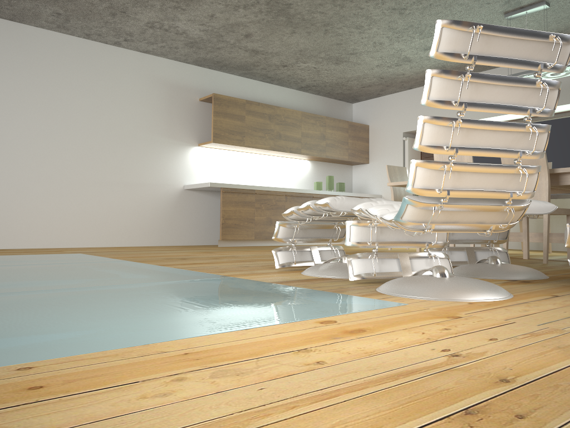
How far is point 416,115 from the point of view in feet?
25.3

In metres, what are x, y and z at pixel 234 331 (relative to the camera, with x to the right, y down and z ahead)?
(-0.13, 0.34, 1.26)

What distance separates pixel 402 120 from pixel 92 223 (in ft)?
16.1

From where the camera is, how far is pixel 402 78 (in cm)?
723

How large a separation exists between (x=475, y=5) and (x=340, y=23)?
1.34m

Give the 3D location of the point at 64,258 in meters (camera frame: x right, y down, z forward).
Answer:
(-1.71, 0.46, 3.83)

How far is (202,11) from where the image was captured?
198 inches

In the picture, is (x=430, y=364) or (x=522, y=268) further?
(x=522, y=268)

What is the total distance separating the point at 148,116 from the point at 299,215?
4054mm

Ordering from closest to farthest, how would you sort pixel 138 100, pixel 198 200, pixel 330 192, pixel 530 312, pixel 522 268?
1. pixel 530 312
2. pixel 522 268
3. pixel 138 100
4. pixel 198 200
5. pixel 330 192

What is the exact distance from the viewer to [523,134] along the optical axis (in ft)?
6.02

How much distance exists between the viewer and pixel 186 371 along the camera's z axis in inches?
36.1

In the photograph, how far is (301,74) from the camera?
23.3ft

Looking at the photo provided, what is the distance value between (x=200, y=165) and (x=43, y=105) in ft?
6.77

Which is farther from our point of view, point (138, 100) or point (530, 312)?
point (138, 100)

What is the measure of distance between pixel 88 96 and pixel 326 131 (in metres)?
3.56

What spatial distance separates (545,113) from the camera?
1826 mm

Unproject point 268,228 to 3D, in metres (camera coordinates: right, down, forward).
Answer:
(-0.23, 0.40, 6.65)

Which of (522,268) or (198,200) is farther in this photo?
(198,200)

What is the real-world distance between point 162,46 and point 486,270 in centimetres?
479

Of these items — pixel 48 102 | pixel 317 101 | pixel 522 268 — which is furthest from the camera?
pixel 317 101

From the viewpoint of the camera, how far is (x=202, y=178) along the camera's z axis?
676 centimetres

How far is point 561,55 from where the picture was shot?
1.77m
